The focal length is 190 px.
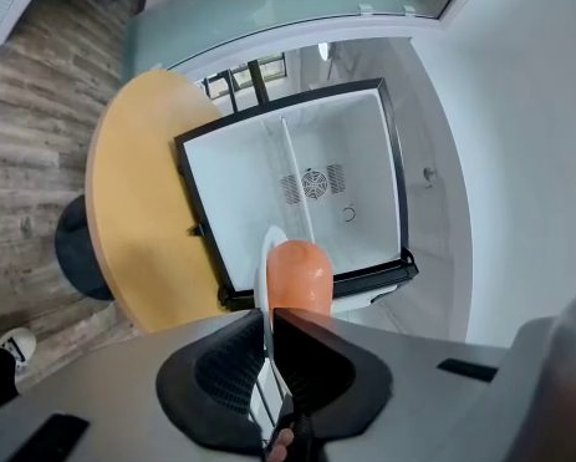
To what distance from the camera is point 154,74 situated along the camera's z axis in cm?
28.6

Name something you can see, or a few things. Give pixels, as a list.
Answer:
- plate [263,288]
- food [299,272]

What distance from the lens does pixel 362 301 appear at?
63.6 cm

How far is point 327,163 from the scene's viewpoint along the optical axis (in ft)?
1.76

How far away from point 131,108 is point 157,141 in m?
0.08

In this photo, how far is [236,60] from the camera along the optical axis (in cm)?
87.0

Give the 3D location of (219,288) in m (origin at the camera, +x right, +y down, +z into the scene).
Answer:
(-0.172, 0.149, 0.452)

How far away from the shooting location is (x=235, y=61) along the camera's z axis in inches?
34.45

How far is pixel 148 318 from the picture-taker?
0.22 meters

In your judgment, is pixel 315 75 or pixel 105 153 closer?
pixel 105 153

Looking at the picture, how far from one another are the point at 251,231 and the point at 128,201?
0.41 meters

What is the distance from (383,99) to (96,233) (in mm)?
521

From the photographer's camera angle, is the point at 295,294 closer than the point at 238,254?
Yes

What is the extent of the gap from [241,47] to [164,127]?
0.98 m

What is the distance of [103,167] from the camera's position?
181 millimetres

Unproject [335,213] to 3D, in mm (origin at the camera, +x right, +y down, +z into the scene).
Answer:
(150, -54, 587)

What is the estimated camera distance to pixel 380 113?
1.024ft

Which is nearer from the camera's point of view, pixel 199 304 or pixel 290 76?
pixel 199 304
